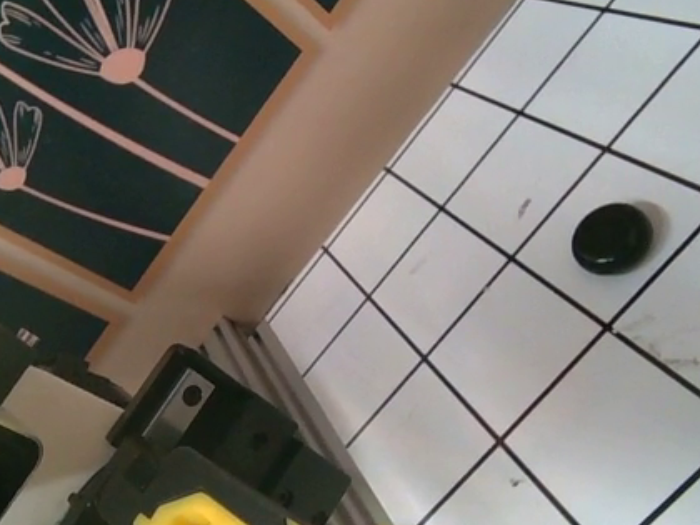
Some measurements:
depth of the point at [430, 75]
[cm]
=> 71.9
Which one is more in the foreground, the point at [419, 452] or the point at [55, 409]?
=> point at [55, 409]
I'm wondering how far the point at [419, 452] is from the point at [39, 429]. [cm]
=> 36.3
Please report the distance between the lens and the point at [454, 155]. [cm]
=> 61.4
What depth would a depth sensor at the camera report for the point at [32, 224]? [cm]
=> 62.3
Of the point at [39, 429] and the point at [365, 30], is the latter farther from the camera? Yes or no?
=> yes
